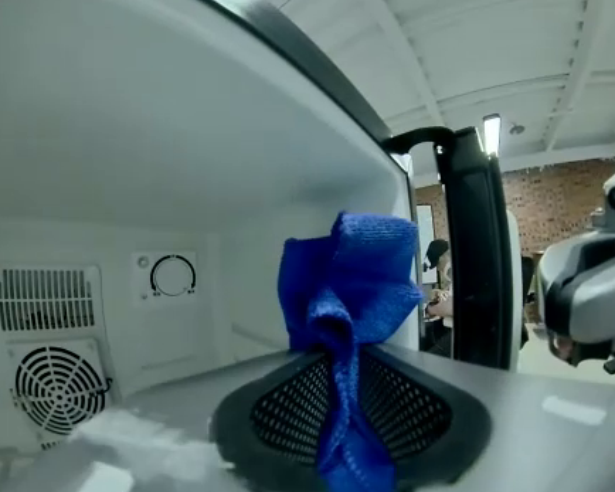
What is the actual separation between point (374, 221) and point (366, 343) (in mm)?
62

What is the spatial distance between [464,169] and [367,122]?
6.7cm

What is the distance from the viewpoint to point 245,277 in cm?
20.3

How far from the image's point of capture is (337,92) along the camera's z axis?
0.06 m

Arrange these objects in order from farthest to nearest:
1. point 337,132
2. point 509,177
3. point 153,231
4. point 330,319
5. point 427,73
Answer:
1. point 509,177
2. point 427,73
3. point 153,231
4. point 330,319
5. point 337,132

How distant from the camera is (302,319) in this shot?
0.10 meters

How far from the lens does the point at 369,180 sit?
0.340ft

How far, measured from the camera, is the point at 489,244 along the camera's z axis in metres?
0.09

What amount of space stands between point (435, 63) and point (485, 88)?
719mm

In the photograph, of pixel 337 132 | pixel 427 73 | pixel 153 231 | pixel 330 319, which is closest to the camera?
pixel 337 132

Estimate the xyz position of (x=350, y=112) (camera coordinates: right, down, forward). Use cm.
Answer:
(1.4, -4.8, 6.7)

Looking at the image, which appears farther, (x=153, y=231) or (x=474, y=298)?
(x=153, y=231)

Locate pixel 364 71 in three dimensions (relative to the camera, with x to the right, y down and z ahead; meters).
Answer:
(0.502, -1.684, 1.643)

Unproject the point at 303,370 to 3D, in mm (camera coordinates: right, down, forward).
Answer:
(-2, 50, 79)

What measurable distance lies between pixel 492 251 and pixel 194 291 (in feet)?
0.83

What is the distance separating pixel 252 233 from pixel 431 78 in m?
2.48

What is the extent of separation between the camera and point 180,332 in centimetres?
19.8

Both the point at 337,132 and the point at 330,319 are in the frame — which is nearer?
the point at 337,132

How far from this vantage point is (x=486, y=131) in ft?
5.52

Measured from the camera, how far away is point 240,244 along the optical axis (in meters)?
0.21

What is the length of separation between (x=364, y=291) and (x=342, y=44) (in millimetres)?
2139

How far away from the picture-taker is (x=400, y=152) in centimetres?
10.5

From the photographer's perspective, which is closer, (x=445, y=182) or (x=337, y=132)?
(x=337, y=132)
